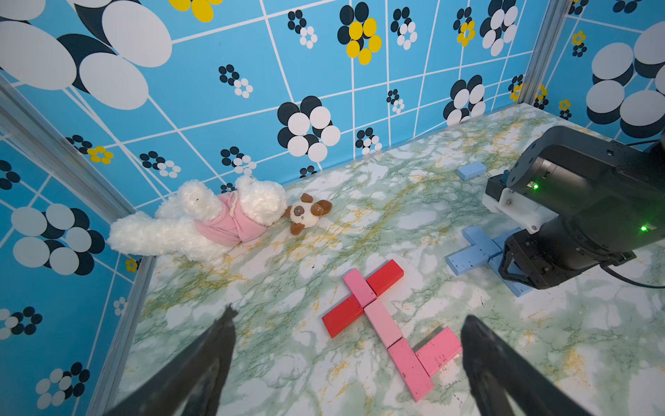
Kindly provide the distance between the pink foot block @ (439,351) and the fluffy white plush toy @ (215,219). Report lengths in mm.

They're about 399 millimeters apart.

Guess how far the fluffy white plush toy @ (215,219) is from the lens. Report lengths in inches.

Roughly 16.1 inches from the viewpoint.

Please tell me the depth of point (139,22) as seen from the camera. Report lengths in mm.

Approximately 388 millimeters.

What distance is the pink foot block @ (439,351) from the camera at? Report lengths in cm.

About 31.4 centimeters.

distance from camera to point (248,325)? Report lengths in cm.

It's roughly 38.5 centimeters from the lens.

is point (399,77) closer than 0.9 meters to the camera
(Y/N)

Y

